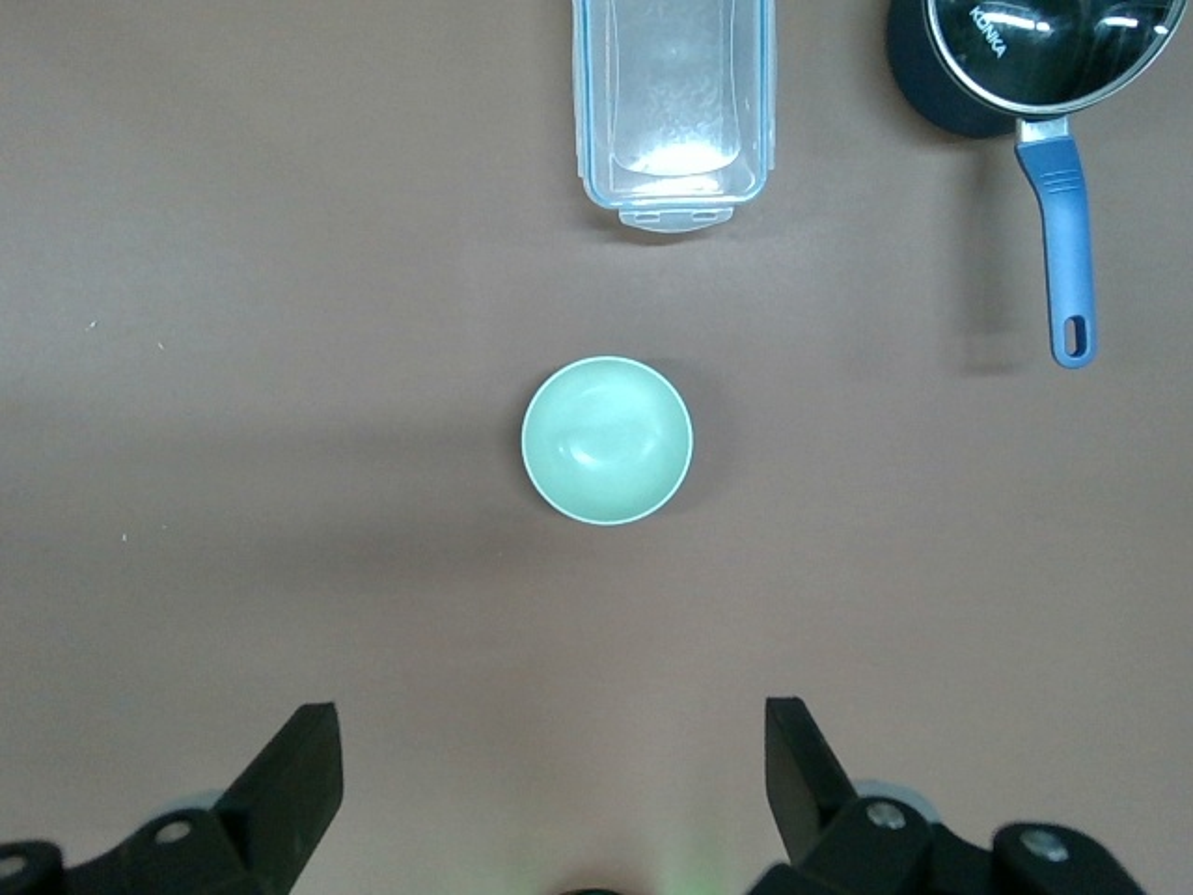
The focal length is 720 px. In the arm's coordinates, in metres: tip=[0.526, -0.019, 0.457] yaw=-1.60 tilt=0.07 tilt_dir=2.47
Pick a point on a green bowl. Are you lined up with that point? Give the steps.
Green bowl: at (606, 427)
Spot straight below the gripper: (604, 432)
Error right in the image ≈ 0.002 m
Error up in the image ≈ 0.004 m
Image right, in the arm's axes = (cos(yaw), sin(yaw)) = (cos(-1.60), sin(-1.60)) = (-0.029, -1.000)
Image up, in the arm's axes = (-sin(yaw), cos(yaw)) = (1.000, -0.029)
Move = error right × image right + error up × image up = 0.002 × (-0.029, -1.000) + 0.004 × (1.000, -0.029) = (0.004, -0.002) m
Goal = tip + move = (0.526, -0.019) + (0.004, -0.002) = (0.530, -0.021) m
Length of the move = √(0.004² + (-0.002)²) = 0.004 m
Lined up (within 0.02 m)? 0.004 < 0.02, so yes
